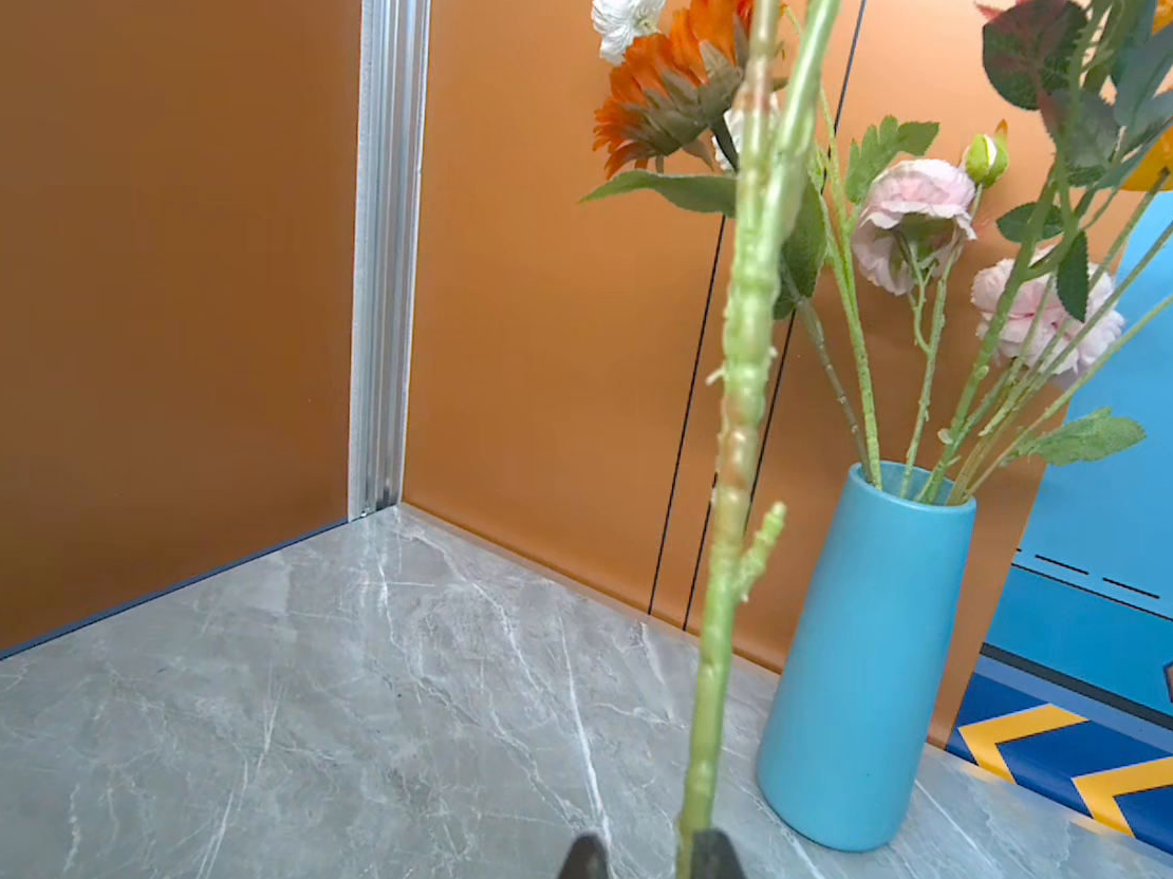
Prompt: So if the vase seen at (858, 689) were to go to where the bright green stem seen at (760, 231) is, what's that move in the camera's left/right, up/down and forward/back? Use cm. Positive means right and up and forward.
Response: (-10.5, 15.6, -30.4)

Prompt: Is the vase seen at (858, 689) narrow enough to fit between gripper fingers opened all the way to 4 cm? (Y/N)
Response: N

